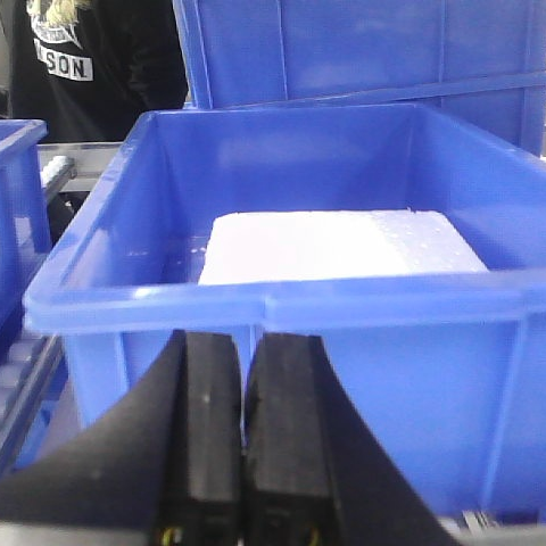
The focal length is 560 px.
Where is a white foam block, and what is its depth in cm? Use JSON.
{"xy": [344, 243], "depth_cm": 52.5}
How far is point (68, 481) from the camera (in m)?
0.07
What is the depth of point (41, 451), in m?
0.42
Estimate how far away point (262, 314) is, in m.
0.25
